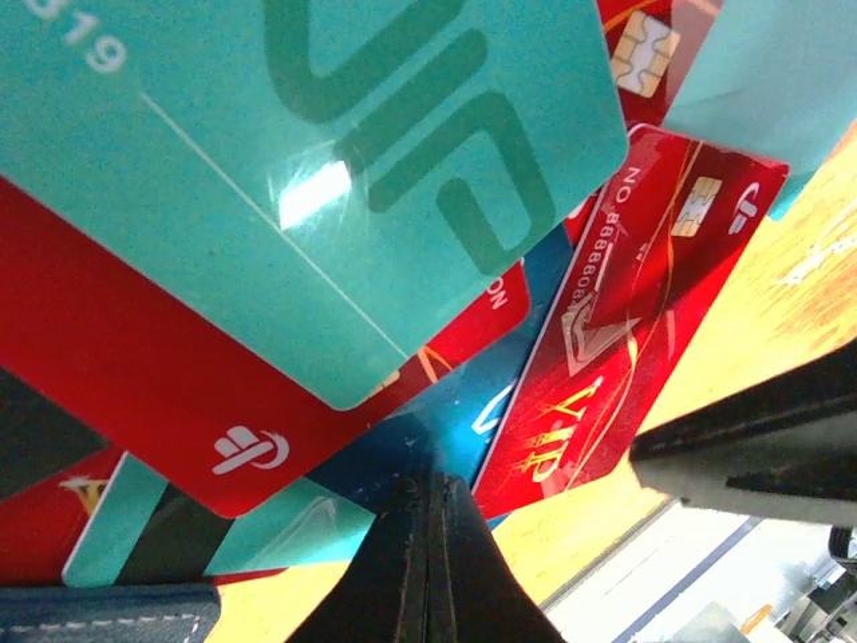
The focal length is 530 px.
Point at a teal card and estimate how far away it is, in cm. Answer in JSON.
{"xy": [326, 170], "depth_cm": 5.2}
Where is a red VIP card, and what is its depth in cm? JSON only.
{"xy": [674, 221], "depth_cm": 9.0}
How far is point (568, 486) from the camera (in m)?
0.128
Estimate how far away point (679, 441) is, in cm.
8.3
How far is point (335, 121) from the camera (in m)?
0.050
